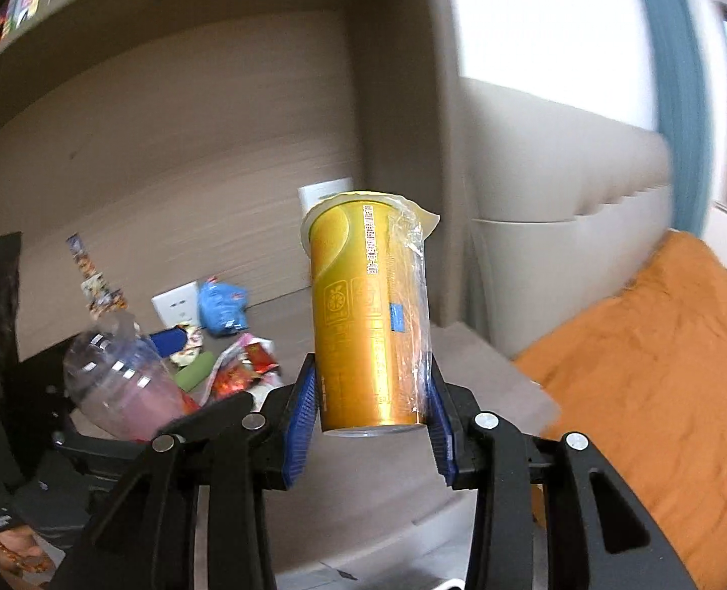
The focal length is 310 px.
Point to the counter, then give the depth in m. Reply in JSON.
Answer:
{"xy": [477, 361], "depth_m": 0.383}

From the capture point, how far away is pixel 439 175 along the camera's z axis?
339 millimetres

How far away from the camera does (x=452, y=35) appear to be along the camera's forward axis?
22.9 centimetres

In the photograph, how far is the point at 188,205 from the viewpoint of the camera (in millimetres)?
410

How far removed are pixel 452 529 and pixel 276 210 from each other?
1.687ft

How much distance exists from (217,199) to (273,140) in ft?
0.414

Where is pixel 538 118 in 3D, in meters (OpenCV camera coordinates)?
(0.343, -0.346, 0.461)

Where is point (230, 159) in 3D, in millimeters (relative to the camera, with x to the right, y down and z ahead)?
(-202, -204, 406)

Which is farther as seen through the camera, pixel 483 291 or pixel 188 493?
pixel 483 291

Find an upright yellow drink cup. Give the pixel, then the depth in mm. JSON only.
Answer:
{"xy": [371, 320], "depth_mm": 106}

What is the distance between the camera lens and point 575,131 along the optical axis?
0.507 m

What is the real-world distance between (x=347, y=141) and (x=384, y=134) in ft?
0.279

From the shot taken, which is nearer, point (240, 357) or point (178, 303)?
point (240, 357)

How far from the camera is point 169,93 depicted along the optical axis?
1.012ft

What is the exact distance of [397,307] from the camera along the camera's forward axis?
11.1cm

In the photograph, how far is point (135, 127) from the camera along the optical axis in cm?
30.8

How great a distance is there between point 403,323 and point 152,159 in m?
0.455

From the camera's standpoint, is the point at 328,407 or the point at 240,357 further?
the point at 240,357

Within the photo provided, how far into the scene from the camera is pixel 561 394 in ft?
1.891
